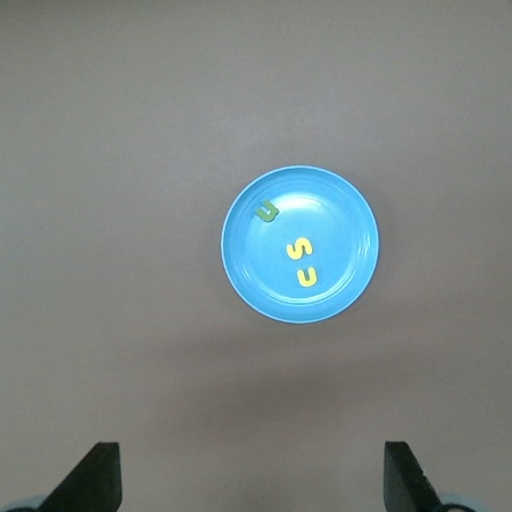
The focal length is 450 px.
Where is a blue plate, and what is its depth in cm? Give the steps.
Pixel: (299, 234)
Edge pixels: (244, 300), (355, 189)
Size in pixels = √((355 − 244)² + (300 − 189)²) = 157 px
Physical size ≈ 19.7 cm
Depth = focal length × physical size ÷ size in pixels = 450 × 19.7 ÷ 157 = 56.5 cm
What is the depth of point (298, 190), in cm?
56.8
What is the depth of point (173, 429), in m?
0.62
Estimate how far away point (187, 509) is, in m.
0.64
